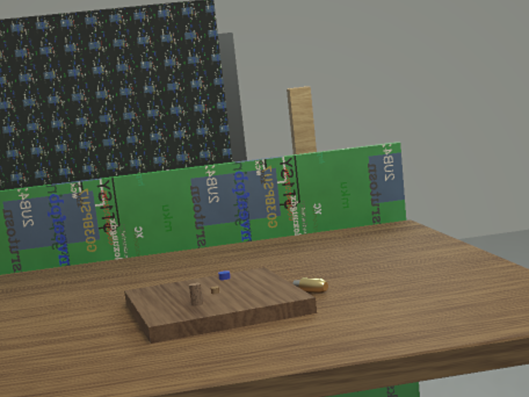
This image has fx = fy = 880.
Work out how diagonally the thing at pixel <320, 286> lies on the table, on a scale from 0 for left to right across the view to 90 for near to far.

36 deg

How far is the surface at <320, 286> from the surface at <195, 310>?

0.179 m

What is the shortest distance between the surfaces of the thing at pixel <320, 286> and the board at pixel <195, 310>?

0.009 m

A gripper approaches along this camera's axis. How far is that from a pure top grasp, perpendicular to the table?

83 deg

